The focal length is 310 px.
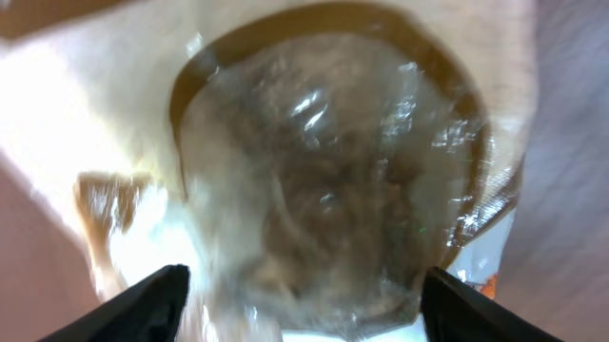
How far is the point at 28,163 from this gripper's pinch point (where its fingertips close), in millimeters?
135

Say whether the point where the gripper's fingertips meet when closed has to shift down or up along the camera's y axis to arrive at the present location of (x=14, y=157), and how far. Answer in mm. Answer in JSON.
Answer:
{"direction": "up", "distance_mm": 40}

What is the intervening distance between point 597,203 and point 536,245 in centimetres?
2.1

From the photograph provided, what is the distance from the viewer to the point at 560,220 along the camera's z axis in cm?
9.3

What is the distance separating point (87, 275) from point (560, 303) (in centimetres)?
22.1

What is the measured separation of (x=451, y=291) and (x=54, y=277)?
21.2cm

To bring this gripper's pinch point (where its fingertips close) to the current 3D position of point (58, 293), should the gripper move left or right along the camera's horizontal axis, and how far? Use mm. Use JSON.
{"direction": "left", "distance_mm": 149}

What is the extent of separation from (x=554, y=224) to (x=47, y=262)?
0.778 ft

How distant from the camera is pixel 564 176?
86 mm

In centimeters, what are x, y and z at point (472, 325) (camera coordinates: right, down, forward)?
(3.7, 3.4, 6.7)

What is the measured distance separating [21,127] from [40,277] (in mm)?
107

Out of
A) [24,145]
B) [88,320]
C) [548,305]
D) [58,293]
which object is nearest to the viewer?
[88,320]

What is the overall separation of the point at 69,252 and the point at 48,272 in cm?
3.3

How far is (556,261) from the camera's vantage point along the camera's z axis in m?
0.101

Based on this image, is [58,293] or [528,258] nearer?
[528,258]

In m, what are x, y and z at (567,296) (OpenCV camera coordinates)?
(0.093, 0.045, 0.107)

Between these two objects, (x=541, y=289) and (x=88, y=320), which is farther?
(x=541, y=289)

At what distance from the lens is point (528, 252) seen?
10.1 centimetres

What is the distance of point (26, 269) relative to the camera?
0.181 meters

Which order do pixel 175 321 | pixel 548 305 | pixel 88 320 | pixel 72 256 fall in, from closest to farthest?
pixel 88 320
pixel 175 321
pixel 548 305
pixel 72 256

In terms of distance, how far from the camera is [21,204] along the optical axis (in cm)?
15.0

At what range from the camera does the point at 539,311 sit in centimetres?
11.3

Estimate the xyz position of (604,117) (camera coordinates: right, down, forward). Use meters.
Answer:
(0.077, -0.013, 0.078)

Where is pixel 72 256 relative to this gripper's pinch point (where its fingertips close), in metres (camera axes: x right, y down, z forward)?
(-0.122, 0.012, 0.069)

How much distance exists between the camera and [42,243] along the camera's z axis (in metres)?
0.163

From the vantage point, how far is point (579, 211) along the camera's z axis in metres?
0.090

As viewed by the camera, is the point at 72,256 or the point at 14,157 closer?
the point at 14,157
